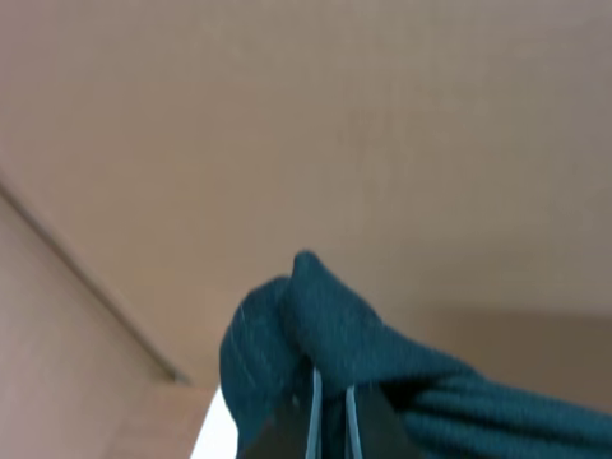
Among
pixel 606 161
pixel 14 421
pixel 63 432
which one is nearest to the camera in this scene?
pixel 606 161

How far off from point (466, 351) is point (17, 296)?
584 millimetres

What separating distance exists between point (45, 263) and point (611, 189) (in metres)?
0.672

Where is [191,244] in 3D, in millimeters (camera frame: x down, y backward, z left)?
(17, -491, 131)

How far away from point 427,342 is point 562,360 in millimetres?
166

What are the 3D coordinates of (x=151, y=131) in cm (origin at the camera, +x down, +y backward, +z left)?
(-8.7, -38.0, 13.7)

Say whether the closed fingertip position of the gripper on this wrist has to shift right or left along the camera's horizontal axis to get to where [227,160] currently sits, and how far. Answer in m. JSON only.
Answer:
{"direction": "left", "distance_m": 0.078}

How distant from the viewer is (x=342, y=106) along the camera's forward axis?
12.72 inches

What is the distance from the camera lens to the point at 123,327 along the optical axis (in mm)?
731

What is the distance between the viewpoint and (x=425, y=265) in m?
0.433

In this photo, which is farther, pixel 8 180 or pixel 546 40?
pixel 8 180

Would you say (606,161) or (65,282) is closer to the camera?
(606,161)

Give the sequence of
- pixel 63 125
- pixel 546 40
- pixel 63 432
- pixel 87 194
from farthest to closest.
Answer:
pixel 63 432
pixel 87 194
pixel 63 125
pixel 546 40

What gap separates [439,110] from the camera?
310mm

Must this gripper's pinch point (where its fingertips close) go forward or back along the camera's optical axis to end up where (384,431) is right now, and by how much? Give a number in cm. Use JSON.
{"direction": "back", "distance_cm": 3.4}

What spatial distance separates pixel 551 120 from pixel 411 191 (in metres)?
0.126

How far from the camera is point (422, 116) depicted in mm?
316

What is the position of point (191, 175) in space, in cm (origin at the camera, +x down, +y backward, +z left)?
(-5.2, -41.1, 10.9)

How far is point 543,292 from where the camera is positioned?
0.420 meters

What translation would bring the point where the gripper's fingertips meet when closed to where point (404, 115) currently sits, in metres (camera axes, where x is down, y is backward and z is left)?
(-0.123, -0.224, -0.070)

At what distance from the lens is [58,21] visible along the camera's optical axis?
32.3cm

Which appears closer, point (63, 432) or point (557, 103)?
point (557, 103)

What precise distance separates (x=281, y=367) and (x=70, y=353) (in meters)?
0.654

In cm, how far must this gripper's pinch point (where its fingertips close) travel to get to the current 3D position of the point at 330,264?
37.0

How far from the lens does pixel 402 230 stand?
1.331 feet

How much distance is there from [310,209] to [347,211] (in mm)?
37

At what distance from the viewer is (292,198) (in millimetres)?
409
